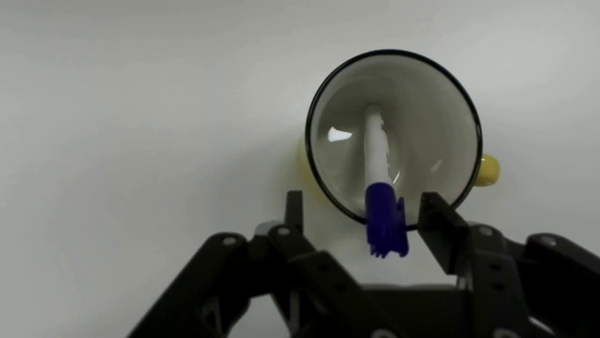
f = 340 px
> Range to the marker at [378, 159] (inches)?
7.8 inches
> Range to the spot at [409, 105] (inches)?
8.8 inches
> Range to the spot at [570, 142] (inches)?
11.3 inches
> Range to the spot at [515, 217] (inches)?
10.9 inches
